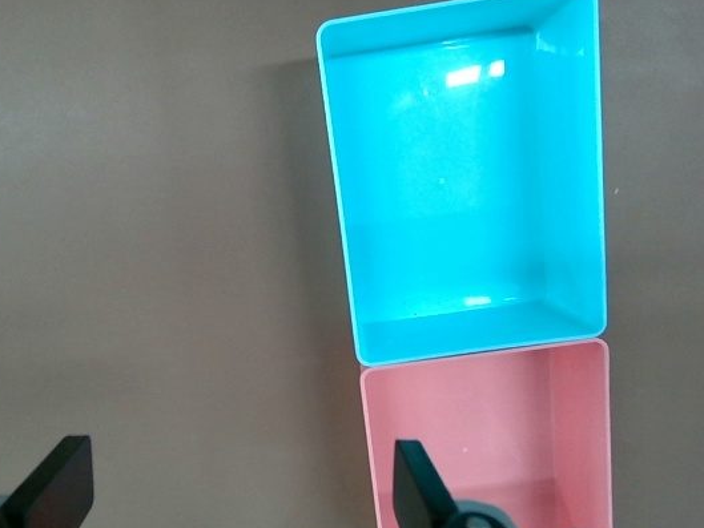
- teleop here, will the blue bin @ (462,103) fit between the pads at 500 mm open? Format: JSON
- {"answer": true}
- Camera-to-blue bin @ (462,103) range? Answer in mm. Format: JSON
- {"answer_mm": 533}
